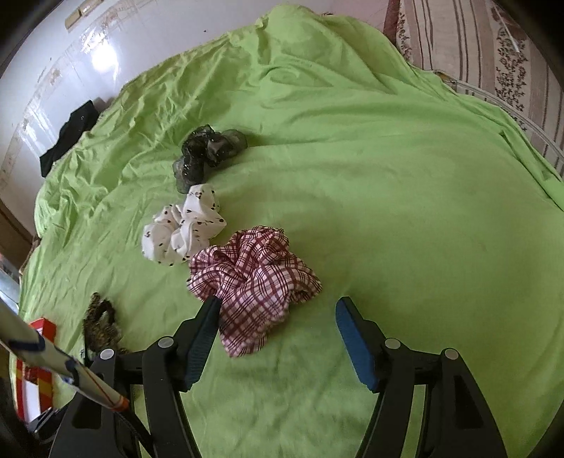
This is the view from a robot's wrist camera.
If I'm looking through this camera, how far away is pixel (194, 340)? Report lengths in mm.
77 mm
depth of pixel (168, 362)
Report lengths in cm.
6.4 cm
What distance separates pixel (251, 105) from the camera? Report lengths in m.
0.277 m
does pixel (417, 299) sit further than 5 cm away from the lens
yes
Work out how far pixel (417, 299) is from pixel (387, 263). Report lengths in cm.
3.1 cm
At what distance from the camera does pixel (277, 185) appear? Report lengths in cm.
20.4 cm
